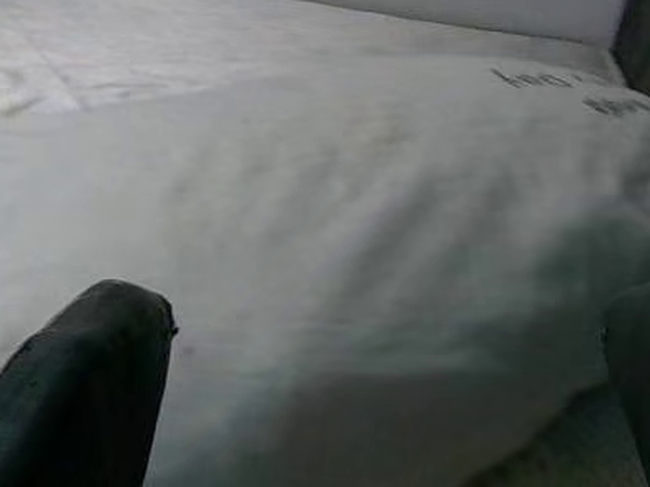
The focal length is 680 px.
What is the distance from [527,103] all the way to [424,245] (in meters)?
0.158

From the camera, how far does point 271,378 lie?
214 mm

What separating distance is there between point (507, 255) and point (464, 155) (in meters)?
0.059

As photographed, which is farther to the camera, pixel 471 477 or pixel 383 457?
pixel 471 477

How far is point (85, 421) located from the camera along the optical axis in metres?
0.071

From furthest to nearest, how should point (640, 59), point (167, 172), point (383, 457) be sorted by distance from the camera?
point (640, 59)
point (167, 172)
point (383, 457)

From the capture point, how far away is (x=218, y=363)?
21.1 centimetres

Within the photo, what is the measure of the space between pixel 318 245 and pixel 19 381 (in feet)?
0.621

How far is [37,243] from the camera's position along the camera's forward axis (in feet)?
0.814

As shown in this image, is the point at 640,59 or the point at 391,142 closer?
the point at 391,142

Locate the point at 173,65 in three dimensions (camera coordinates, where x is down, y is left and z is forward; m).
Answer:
(-0.238, 0.202, 0.923)

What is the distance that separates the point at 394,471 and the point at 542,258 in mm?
115

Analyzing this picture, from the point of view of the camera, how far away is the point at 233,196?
26.9cm

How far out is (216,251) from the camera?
244 mm

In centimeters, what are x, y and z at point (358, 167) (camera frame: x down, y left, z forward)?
(-3.3, -1.5, 29.6)

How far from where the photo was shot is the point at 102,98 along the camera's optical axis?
801 millimetres

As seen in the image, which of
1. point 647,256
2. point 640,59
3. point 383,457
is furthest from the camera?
point 640,59

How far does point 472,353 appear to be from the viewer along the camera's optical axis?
263 mm

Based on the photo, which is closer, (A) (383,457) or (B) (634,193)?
(A) (383,457)

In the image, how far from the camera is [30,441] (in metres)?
0.062

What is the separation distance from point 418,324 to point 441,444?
5.1cm

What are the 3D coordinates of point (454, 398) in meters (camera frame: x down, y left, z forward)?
(0.060, -0.050, 0.258)

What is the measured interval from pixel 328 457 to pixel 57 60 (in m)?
0.826
